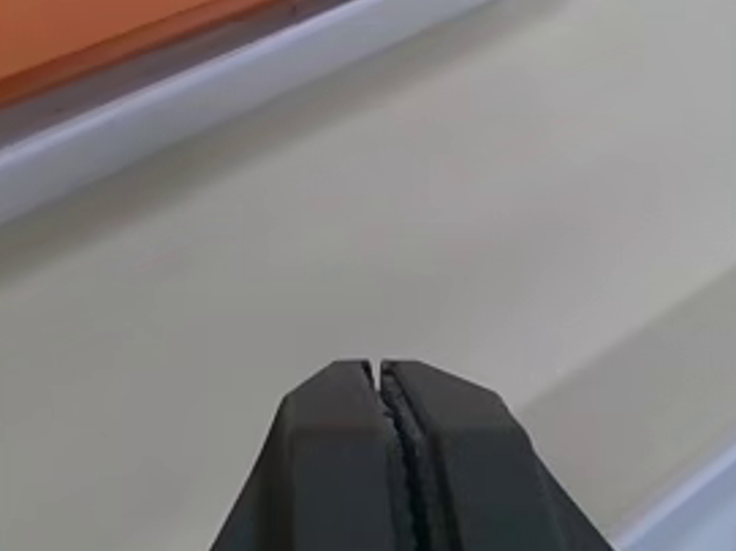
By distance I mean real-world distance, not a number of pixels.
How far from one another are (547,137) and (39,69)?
100 mm

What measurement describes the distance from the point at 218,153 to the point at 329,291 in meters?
0.032

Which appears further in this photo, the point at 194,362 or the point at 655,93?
the point at 655,93

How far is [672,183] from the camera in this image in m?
0.220

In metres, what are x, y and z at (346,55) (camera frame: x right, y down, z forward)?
(-0.004, -0.042, 0.206)

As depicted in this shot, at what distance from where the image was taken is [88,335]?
0.561 feet

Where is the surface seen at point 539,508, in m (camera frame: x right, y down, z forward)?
(0.011, 0.016, 0.072)

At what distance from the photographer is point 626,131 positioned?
222 mm

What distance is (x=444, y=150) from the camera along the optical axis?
0.207 m

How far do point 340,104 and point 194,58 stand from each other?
0.103 feet

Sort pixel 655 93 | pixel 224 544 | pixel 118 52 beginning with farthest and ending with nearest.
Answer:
pixel 655 93
pixel 118 52
pixel 224 544

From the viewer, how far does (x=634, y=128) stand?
8.79 inches

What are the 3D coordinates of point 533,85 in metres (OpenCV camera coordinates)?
(0.033, -0.038, 0.220)

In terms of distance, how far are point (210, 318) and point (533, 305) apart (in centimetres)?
6.0

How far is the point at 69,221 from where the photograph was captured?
17.8 cm

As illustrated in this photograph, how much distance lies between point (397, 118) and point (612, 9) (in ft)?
0.199

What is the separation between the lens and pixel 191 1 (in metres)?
0.177

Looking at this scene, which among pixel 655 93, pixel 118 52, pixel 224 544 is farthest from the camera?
pixel 655 93

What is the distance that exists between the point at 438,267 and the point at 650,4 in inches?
3.44

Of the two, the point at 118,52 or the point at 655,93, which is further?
the point at 655,93

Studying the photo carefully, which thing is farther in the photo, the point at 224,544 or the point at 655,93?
the point at 655,93

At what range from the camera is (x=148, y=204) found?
0.603 feet

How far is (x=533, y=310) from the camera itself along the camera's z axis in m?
0.197
